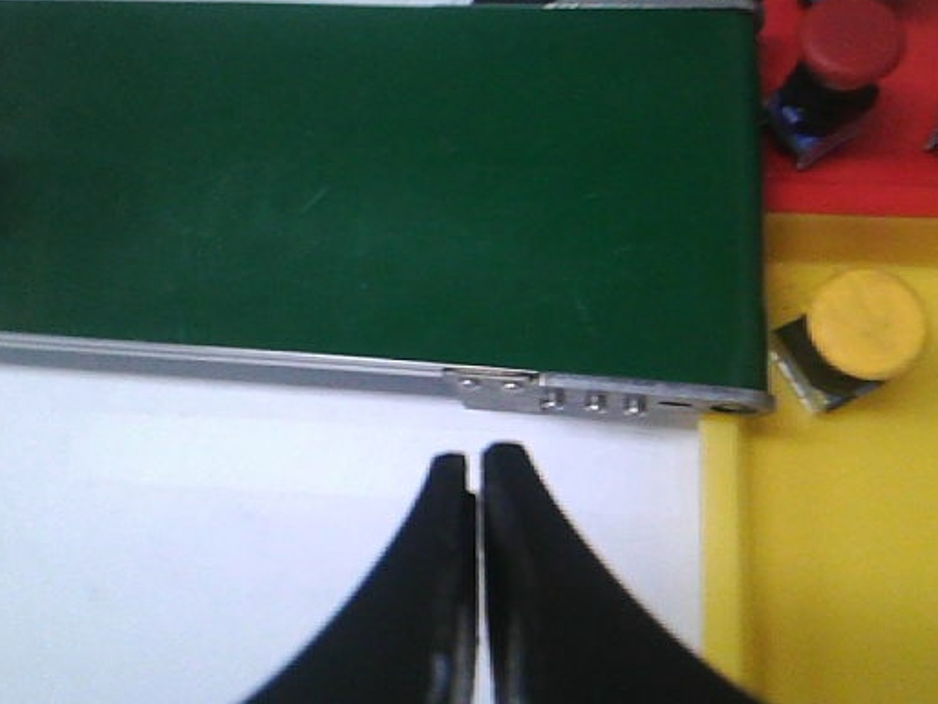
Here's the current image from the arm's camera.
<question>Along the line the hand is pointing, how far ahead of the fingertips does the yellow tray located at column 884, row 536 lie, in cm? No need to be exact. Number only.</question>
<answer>19</answer>
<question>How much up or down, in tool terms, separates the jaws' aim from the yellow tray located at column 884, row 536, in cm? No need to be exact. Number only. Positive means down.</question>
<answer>+14</answer>
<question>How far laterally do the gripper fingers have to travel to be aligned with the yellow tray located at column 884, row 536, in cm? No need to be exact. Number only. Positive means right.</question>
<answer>+15</answer>
